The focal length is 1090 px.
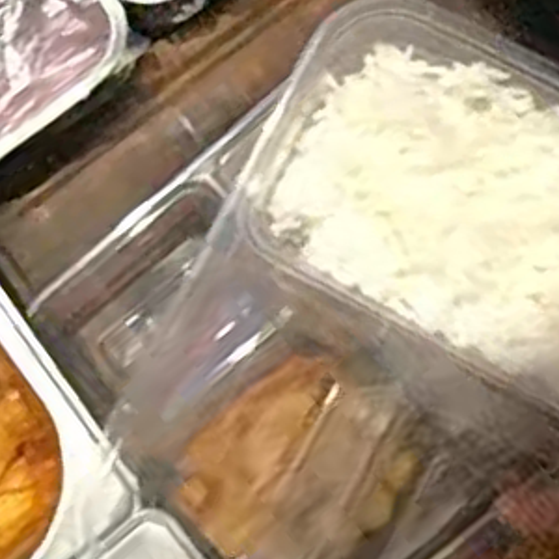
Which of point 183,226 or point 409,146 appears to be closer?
point 409,146

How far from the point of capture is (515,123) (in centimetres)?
36.6

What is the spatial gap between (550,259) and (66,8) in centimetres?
24.6

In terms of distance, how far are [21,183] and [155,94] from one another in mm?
77

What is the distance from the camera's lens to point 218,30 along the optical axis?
20.32 inches

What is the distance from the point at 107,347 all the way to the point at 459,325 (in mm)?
191

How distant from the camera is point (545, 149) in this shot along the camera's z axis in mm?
371

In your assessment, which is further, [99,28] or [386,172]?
[99,28]

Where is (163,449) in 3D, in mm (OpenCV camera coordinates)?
(-51, 74, 486)

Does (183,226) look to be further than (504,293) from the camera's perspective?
Yes

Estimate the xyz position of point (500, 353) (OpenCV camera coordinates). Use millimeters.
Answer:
(71, 23, 363)

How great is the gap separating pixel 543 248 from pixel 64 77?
0.228 meters

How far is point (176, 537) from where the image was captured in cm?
39.6

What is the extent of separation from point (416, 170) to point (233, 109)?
0.546ft

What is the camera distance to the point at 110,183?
0.508 m

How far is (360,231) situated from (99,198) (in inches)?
7.16

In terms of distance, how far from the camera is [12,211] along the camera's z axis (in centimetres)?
50.5

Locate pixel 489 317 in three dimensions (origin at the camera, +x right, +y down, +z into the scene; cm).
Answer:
(6.8, 1.2, 36.5)

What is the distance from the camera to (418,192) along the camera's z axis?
1.192 feet

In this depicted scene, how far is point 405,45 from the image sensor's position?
14.64 inches

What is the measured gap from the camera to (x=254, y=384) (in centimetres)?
49.4
